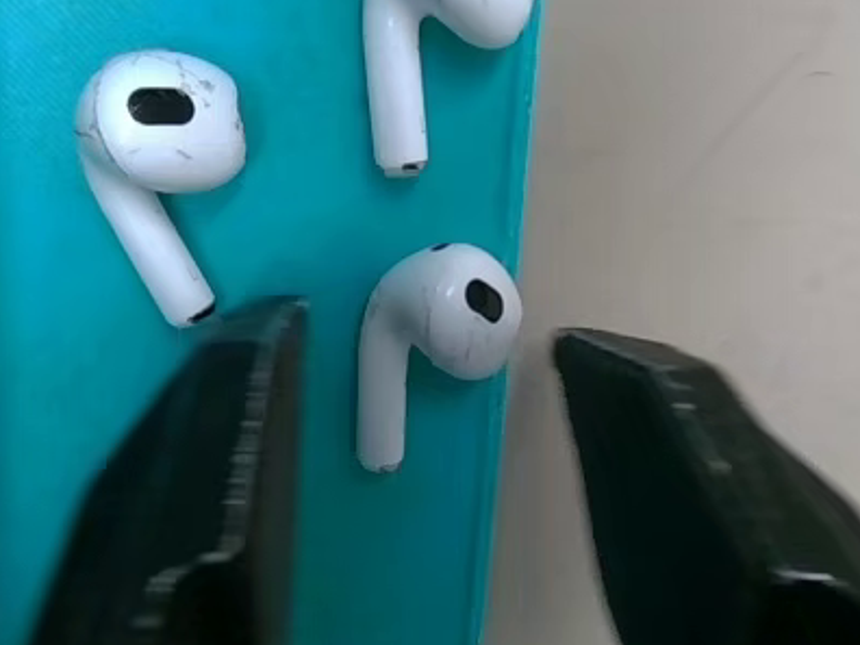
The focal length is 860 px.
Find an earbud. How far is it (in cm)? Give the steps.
Pixel: (159, 127)
Endpoints: (147, 52), (190, 325)
Size in pixels = √((190 - 147)² + (325 - 52)²) = 276 px
True size ≈ 3.0 cm
Depth = focal length × true size / size in pixels = 860 × 3.0 / 276 = 9.3 cm
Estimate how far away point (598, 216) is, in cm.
10.8
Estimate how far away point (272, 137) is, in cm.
9.9
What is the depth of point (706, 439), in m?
0.073
